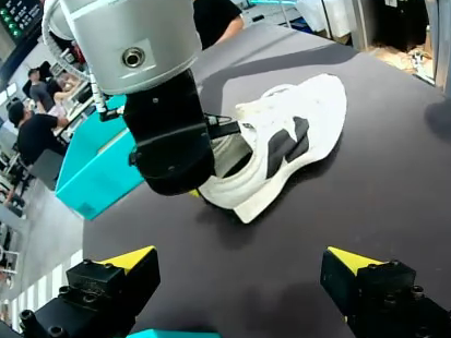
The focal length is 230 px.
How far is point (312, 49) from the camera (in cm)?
65.4
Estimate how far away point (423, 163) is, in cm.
30.8
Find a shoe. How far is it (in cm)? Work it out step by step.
Position in the image: (292, 125)
Edges: (242, 105), (298, 169)
Size in pixels = √((298 − 242)² + (169 − 105)²) = 85 px
Real size ≈ 12.3 cm
Depth = focal length × real size / size in pixels = 230 × 12.3 / 85 = 33.3 cm
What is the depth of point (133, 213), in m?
0.505
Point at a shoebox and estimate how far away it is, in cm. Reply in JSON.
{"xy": [97, 177], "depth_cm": 49.2}
